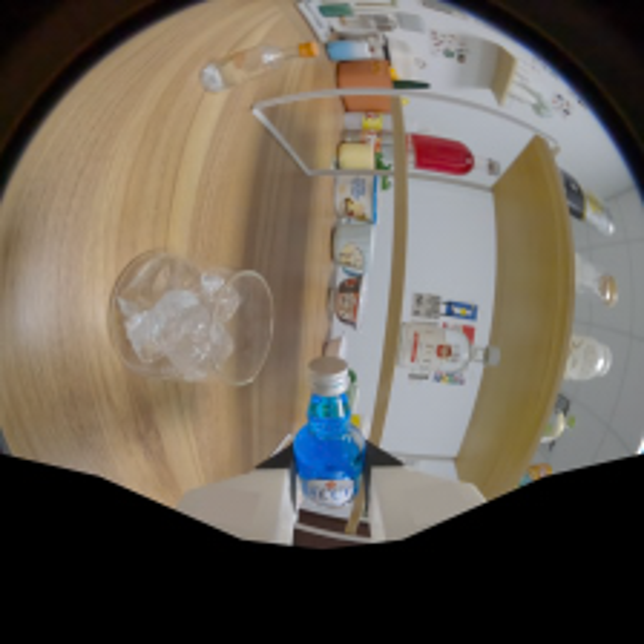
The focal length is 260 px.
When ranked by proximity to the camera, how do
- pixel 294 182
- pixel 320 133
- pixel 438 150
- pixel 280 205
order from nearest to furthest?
pixel 438 150
pixel 280 205
pixel 294 182
pixel 320 133

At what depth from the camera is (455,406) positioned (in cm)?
190.4

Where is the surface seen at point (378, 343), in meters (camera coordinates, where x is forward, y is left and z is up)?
(2.021, -0.457, -0.162)

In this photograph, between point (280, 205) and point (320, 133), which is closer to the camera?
point (280, 205)

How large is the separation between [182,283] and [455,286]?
2.063 metres

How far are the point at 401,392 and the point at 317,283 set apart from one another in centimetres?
177.6

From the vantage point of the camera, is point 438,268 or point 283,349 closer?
point 283,349

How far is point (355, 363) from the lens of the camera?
2.089m

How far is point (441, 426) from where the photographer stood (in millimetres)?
1951

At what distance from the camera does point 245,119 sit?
7.34 inches

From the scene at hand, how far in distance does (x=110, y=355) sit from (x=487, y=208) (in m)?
2.399

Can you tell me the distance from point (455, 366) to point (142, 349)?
8.84 inches

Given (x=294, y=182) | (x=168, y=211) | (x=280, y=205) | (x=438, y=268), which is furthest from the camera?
(x=438, y=268)

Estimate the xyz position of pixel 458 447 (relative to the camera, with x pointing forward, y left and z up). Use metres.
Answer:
(1.920, -1.297, -1.174)

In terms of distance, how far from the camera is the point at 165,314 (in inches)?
4.23

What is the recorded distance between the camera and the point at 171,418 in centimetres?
16.4

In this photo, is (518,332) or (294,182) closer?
(518,332)

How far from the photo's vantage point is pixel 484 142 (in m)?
0.890

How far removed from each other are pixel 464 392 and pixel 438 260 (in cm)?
114.8

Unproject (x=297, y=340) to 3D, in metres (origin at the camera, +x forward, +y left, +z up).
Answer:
(0.439, 0.043, -0.030)

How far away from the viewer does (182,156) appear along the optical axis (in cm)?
13.3

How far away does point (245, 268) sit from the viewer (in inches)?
10.07

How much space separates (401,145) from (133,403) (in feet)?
0.911
